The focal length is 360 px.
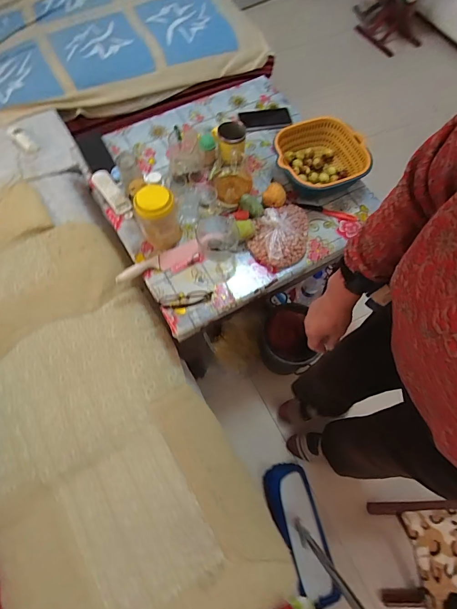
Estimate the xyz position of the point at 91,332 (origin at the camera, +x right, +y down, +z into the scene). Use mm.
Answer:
(-349, 73, 924)

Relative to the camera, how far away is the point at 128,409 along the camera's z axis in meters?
0.853

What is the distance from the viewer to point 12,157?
3.865 ft

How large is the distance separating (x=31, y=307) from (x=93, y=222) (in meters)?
0.339

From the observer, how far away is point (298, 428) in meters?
1.280

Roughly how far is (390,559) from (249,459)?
0.545 metres

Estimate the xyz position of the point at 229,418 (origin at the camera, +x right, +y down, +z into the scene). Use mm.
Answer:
(4, 411, 1298)

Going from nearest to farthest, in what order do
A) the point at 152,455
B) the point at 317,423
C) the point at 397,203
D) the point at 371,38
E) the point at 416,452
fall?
1. the point at 397,203
2. the point at 416,452
3. the point at 152,455
4. the point at 317,423
5. the point at 371,38

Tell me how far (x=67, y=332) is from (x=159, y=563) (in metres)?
0.562

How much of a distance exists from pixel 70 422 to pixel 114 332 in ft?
0.766

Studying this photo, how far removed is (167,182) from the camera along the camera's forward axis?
1.021 m

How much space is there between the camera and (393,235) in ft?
1.602

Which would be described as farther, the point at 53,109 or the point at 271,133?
the point at 53,109

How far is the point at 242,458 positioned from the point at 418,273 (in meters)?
1.069

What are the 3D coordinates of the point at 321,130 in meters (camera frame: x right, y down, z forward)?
(0.271, -0.505, 1.053)

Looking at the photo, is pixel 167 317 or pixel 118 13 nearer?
pixel 167 317

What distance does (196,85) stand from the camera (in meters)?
1.519

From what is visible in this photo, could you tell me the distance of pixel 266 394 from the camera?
1336 millimetres

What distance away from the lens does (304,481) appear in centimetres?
121.3

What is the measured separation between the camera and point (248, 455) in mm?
1253

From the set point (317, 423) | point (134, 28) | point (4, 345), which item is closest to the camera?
point (4, 345)

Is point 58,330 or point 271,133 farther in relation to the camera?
point 271,133

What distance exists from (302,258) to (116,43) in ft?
3.877
